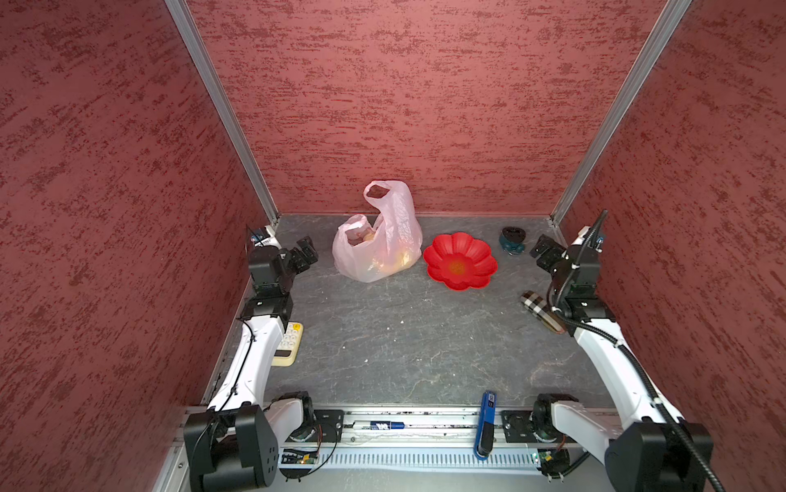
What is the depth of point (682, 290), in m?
0.712
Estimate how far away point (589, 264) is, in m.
0.566
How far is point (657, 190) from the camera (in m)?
0.787
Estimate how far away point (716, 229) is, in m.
0.640
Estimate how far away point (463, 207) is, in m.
1.235
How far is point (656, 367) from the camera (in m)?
0.793
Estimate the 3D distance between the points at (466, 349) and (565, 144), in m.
0.768
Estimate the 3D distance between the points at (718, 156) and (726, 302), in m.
0.313
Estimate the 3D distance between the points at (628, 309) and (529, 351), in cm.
31.7
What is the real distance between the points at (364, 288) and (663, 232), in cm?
86.5
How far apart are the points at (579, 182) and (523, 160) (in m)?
0.252
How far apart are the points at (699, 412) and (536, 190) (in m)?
0.790
